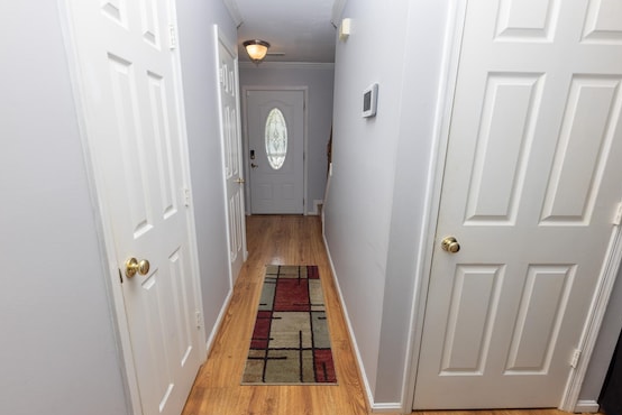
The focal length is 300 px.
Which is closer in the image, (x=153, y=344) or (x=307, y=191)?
(x=153, y=344)

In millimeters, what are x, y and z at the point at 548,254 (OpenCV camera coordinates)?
(1052, 209, 1359)

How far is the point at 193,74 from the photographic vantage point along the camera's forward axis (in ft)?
5.55

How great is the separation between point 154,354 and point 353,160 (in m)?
1.61

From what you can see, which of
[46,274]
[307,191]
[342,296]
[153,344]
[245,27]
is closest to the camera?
[46,274]

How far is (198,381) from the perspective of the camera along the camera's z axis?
168cm

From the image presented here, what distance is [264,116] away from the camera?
4824 mm

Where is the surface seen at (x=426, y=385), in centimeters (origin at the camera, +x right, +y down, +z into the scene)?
(57, 89, 150)

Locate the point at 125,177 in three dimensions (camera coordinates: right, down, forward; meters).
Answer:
(-0.63, -0.10, 0.99)

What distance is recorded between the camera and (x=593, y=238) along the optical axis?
1348 millimetres

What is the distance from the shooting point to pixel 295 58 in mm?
4394

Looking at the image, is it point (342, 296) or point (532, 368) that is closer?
point (532, 368)

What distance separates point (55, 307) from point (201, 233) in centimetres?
111

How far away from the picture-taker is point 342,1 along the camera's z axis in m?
2.38

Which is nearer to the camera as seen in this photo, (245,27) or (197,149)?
(197,149)

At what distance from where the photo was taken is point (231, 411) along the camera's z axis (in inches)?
59.4

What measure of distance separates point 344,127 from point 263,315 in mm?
1666

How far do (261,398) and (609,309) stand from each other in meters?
1.75

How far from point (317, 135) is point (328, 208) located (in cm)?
176

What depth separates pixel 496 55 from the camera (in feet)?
3.78

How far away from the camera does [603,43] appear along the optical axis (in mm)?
1163

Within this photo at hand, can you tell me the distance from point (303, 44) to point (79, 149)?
344cm

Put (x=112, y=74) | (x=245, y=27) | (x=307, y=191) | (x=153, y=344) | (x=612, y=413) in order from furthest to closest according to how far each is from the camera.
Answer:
(x=307, y=191)
(x=245, y=27)
(x=612, y=413)
(x=153, y=344)
(x=112, y=74)
